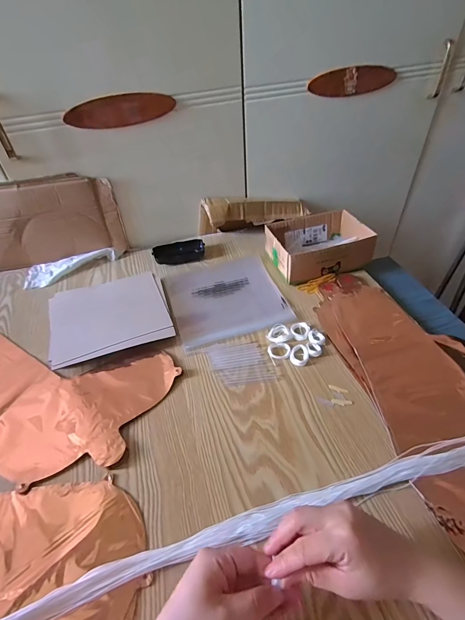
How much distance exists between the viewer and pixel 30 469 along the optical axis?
1.348 ft

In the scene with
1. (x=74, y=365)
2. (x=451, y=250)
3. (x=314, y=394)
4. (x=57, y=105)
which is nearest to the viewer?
(x=314, y=394)

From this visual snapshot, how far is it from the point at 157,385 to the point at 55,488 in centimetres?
17.2

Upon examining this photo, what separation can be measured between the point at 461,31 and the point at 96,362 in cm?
95.4

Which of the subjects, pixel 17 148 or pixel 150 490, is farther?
pixel 17 148

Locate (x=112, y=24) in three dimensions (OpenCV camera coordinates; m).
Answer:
(-0.220, -0.521, 0.603)

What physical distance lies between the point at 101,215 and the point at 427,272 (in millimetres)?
1191

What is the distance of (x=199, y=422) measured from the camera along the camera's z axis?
0.451m

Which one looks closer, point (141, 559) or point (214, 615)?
point (214, 615)

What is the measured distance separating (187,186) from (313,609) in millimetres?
722

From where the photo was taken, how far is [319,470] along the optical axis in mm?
399

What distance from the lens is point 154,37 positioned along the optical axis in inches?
25.02

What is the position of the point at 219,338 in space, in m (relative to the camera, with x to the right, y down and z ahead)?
(-0.021, 0.048, 0.561)

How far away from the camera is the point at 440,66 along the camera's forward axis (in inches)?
27.03

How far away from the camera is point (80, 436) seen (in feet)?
1.434

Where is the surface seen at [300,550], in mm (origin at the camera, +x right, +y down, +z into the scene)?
(54, 191, 262)

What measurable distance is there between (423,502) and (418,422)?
0.100m

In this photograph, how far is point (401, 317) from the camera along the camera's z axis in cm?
55.7

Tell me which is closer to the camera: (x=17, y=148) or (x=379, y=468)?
(x=379, y=468)

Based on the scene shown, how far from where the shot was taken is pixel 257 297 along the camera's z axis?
0.628 m

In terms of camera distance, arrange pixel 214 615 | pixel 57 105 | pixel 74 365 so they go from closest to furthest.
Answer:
pixel 214 615 → pixel 74 365 → pixel 57 105

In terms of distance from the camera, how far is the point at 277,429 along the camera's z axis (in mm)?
438

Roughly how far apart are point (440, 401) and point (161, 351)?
416 millimetres
